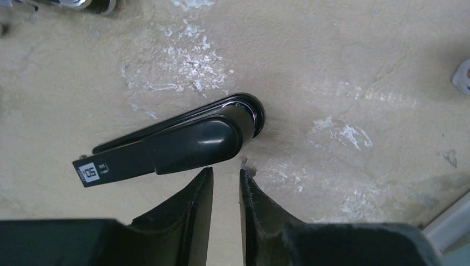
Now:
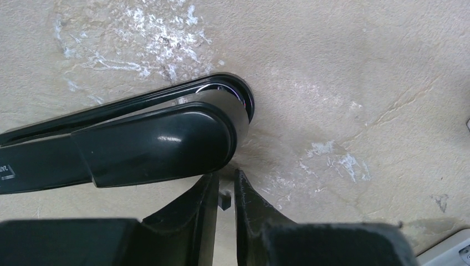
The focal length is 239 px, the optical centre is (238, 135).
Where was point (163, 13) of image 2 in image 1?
[186, 45]
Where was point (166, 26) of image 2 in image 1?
[189, 54]
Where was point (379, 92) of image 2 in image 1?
[361, 69]
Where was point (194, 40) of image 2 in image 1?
[209, 59]
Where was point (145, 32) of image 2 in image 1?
[176, 61]
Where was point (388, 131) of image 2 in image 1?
[378, 100]
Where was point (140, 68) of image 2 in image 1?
[176, 86]
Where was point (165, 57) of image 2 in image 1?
[192, 75]
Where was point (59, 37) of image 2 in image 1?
[124, 76]
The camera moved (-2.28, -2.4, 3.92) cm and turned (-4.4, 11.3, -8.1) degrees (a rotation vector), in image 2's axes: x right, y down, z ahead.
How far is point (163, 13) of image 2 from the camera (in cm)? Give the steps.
In image 1: (186, 45)
Lens distortion: small
With the camera's turn undone = (186, 45) rotated by (4.4, -11.3, 8.1) degrees = (147, 6)
Parallax in x = 147 - 163 = -16 px
Pixels from centre = 147 - 238 = -91 px
Depth = (focal length * move right - pixels from centre * move ahead) / parallax = (239 * (-2.28) - (-91) * 3.92) / (-16) = (-544.92 - (-356.72)) / (-16) = -188.2 / (-16) = 11.8 cm
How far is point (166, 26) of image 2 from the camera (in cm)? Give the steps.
In image 1: (189, 54)
Lens distortion: small
With the camera's turn undone = (189, 54) rotated by (4.4, -11.3, 8.1) degrees = (150, 17)
Parallax in x = 150 - 166 = -16 px
Pixels from centre = 150 - 238 = -88 px
Depth = (focal length * move right - pixels from centre * move ahead) / parallax = (239 * (-2.28) - (-88) * 3.92) / (-16) = (-544.92 - (-344.96)) / (-16) = -199.96 / (-16) = 12.5 cm
